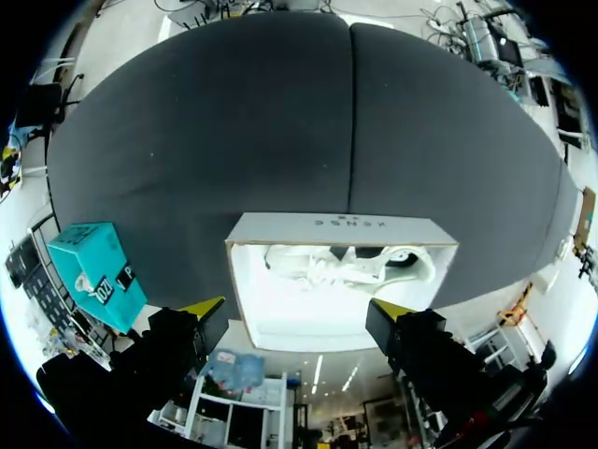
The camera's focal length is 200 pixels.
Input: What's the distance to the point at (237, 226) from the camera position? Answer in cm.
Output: Close to 29.7 cm.
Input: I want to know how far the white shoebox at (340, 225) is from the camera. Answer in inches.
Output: About 11.9 in.
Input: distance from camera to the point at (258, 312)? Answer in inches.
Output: 17.3 in.
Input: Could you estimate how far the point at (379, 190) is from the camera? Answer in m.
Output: 0.325 m or so.
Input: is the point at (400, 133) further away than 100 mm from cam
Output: Yes
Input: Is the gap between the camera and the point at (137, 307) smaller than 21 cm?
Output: No
